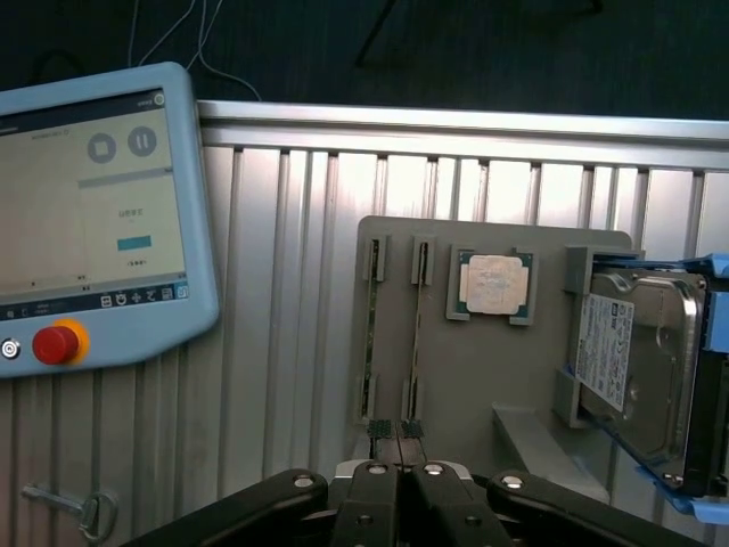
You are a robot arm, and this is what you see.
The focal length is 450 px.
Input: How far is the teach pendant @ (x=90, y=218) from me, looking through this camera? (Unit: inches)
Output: 14.0 inches or so.
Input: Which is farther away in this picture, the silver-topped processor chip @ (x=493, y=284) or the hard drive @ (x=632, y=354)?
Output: The farther one is the silver-topped processor chip.
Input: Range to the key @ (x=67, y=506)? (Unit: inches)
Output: I'd say 15.7 inches.
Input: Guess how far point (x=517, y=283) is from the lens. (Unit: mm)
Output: Around 332 millimeters.
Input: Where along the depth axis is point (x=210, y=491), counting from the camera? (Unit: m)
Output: The camera is 0.388 meters from point (x=210, y=491).
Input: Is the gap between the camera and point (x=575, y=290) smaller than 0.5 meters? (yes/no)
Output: Yes.
